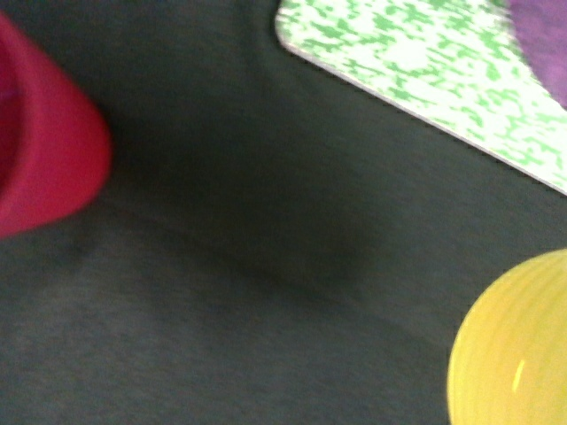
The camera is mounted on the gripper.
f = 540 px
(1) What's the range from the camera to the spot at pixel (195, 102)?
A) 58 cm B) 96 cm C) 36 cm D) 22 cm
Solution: D)
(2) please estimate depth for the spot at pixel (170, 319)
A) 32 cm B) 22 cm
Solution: B)
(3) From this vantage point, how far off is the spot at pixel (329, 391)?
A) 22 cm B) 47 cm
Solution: A)
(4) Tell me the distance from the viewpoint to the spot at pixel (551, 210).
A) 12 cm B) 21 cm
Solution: B)
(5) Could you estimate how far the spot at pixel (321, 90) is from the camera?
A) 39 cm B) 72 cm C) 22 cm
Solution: C)
